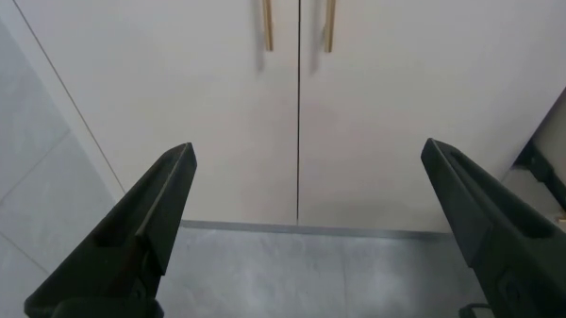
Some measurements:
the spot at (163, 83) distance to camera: 46.5 centimetres
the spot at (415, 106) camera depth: 46.1 centimetres
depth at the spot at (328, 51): 40.9 centimetres
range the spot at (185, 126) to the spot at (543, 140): 60.9 centimetres
